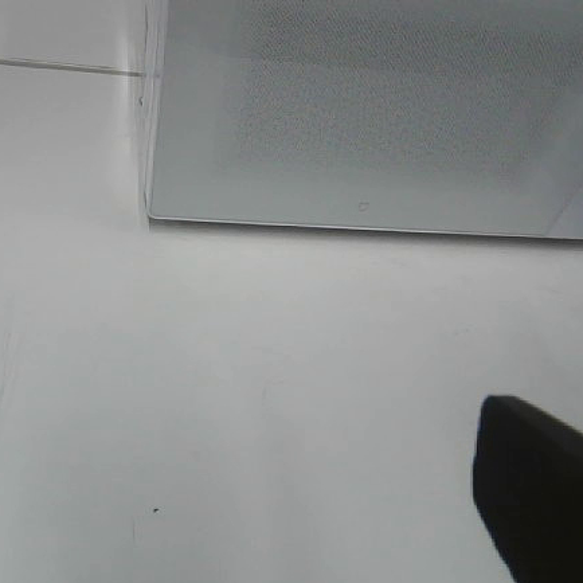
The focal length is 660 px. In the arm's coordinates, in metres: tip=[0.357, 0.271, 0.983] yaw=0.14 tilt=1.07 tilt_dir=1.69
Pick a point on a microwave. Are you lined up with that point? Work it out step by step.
Microwave: at (394, 108)
Where the gripper would land if lowered vertically: below the image
Error right in the image ≈ 0.116 m
Error up in the image ≈ 0.291 m
Image right, in the arm's axes = (cos(yaw), sin(yaw)) = (cos(0.14), sin(0.14)) = (0.990, 0.140)
Image up, in the arm's axes = (-sin(yaw), cos(yaw)) = (-0.140, 0.990)
Move = error right · image right + error up · image up = 0.116 · (0.990, 0.140) + 0.291 · (-0.140, 0.990) = (0.074, 0.304) m
Target = tip + move = (0.357, 0.271) + (0.074, 0.304) = (0.431, 0.575) m
Distance to move = √(0.074² + 0.304²) = 0.313 m
Lined up (within 0.02 m)? 0.313 ≥ 0.02, so no
